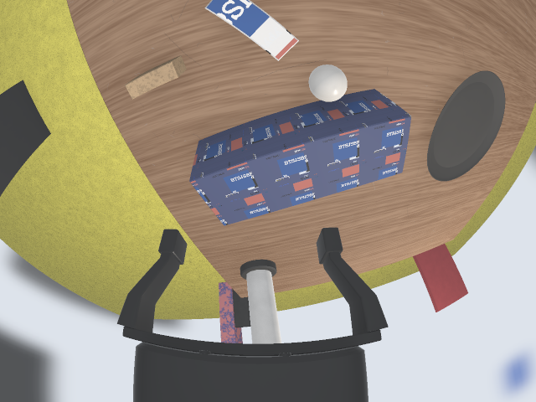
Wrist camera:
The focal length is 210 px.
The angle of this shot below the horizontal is 42°.
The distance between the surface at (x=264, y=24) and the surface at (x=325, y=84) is 9.7 cm.
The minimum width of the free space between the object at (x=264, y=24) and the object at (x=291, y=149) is 7.7 cm.
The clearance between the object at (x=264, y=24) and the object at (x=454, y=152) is 25.0 cm.
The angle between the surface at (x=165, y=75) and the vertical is 90°.
